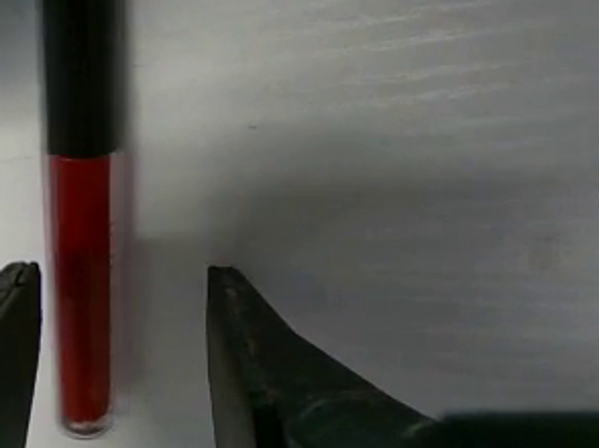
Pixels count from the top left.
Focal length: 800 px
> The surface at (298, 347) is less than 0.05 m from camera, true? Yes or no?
no
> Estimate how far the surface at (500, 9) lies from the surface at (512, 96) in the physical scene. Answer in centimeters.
1.3
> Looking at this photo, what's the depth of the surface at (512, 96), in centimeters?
12.3
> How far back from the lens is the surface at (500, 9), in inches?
4.6
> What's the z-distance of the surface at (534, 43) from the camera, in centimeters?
11.9
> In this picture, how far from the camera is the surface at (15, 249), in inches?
6.3
